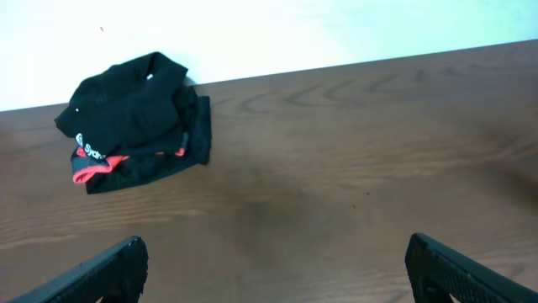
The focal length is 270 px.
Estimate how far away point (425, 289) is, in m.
0.084
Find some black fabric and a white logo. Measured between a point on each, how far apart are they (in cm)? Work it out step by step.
Black fabric: pixel (133, 116), depth ≈ 43.8 cm
White logo: pixel (92, 152), depth ≈ 41.7 cm
Offset across the image ≈ 7.8 cm
Depth offset = 43.8 - 41.7 = 2.1 cm
Straight-line distance = √(offset across the image² + depth offset²) = √(7.8² + 2.1²) = 8.1 cm
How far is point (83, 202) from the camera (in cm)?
49.8
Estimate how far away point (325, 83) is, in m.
0.673
